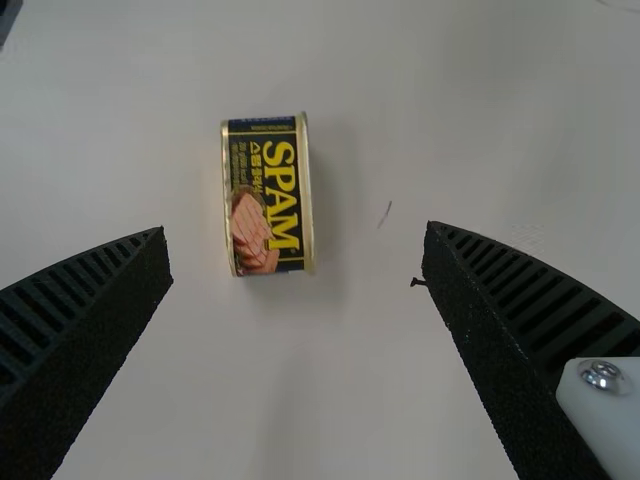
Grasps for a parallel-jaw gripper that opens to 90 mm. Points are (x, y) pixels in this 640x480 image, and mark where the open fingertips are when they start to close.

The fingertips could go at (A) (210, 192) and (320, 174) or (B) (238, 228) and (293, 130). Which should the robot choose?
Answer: A

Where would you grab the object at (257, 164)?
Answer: [[209, 203], [323, 198]]

